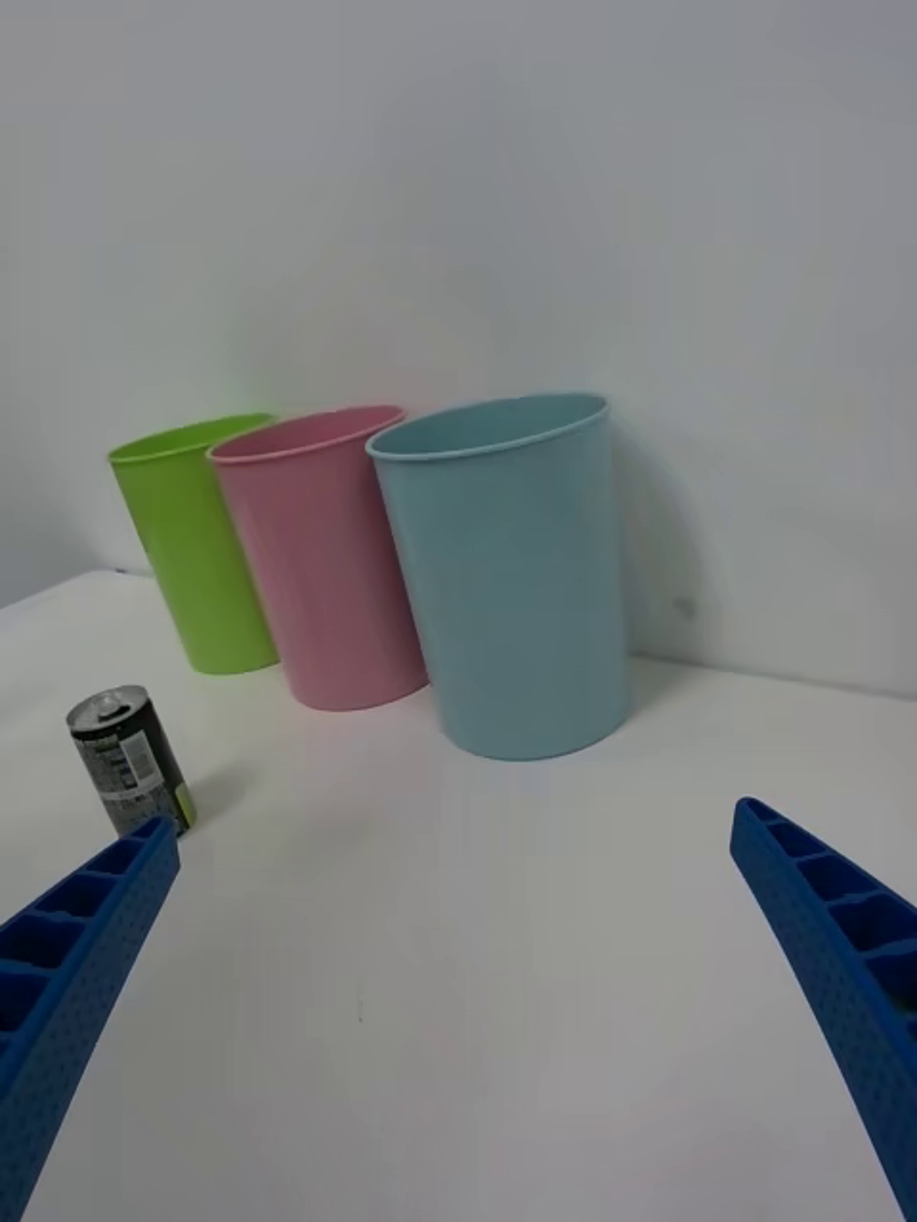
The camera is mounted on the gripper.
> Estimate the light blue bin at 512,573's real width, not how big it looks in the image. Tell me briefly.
Approximately 14.3 cm.
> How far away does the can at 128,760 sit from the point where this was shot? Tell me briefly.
Approximately 47.8 cm.
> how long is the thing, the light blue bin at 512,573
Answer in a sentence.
It's 26.4 cm long.
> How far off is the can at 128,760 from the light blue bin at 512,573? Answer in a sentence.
They're about 27.1 cm apart.
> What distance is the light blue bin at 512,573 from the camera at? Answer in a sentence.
I'd say 46.4 cm.
